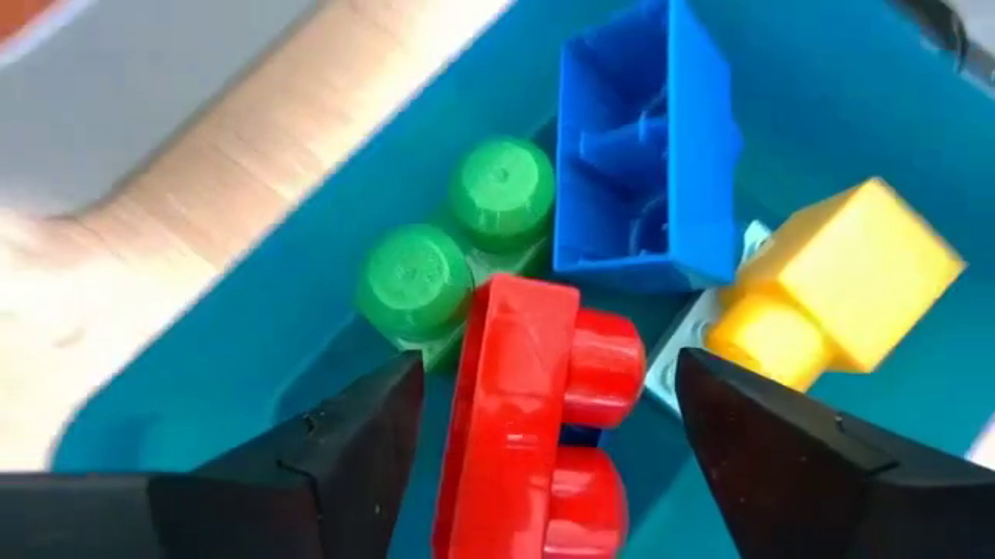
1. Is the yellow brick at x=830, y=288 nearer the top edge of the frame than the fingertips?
Yes.
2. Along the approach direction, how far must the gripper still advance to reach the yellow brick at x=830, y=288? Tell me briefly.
1.1 centimetres ahead.
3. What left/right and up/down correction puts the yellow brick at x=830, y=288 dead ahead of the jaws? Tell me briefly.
6.6 centimetres right and 1.5 centimetres up.
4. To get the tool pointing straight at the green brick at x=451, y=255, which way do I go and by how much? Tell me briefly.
2.2 centimetres left and 2.0 centimetres up, roughly.
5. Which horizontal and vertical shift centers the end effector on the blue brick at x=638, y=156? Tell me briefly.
Just 2.4 centimetres right and 4.2 centimetres up.
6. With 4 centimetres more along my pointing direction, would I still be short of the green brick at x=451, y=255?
No.
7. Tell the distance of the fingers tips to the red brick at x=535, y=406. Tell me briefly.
About 0.9 centimetres.
